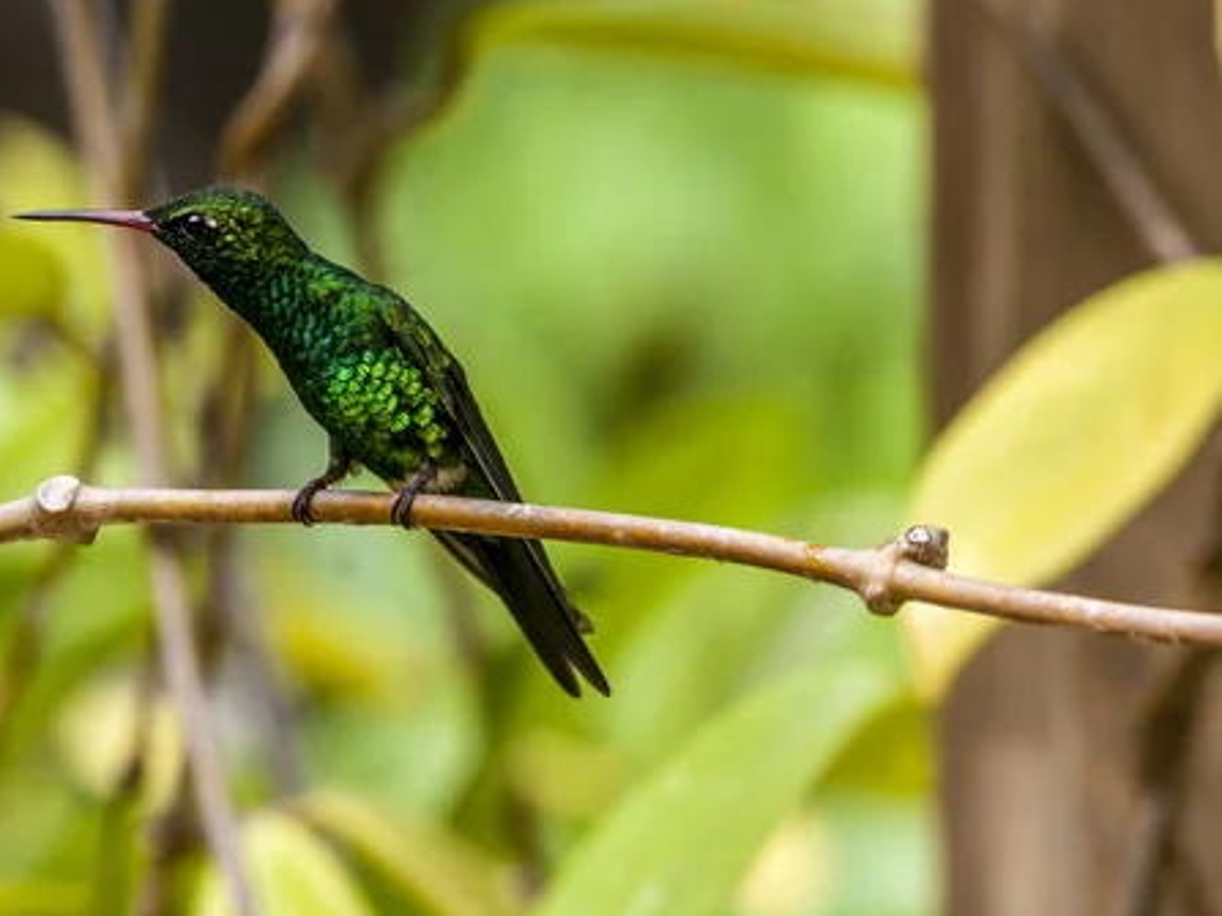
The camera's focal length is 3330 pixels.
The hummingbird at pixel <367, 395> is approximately 0.03 m in width.
